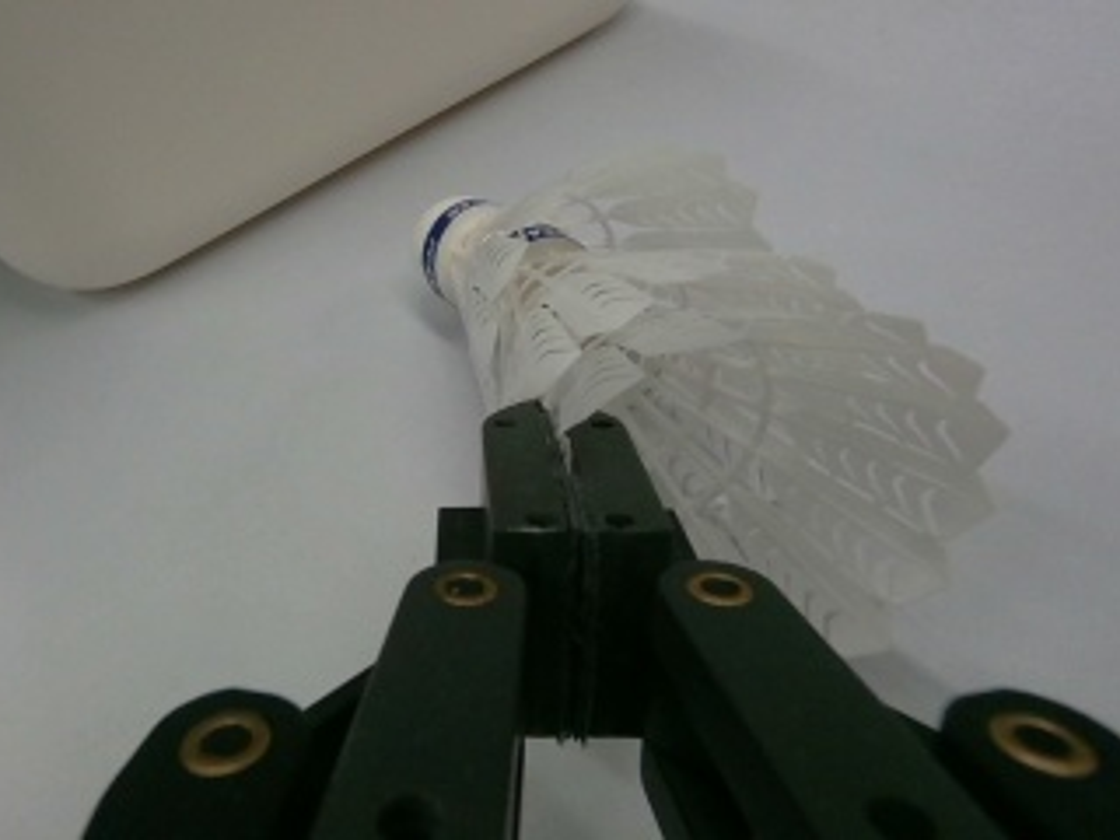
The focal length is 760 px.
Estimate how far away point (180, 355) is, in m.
0.196
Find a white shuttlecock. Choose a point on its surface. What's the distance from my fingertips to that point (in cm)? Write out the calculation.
Where the fingertips would meet: at (541, 463), depth ≈ 11.2 cm
White shuttlecock: at (813, 428), depth ≈ 11.4 cm
Forward = object depth - fingertip depth = 11.4 - 11.2 = 0.2 cm
Right of the fingertips ≈ 4.1 cm
Down from the fingertips ≈ -0.5 cm
Straight-line distance = sqrt(forward^2 + right^2 + down^2) = sqrt(0.2^2 + 4.1^2 + (-0.5)^2) = 4.1 cm
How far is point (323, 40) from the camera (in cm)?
20.5
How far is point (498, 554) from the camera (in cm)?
7.8
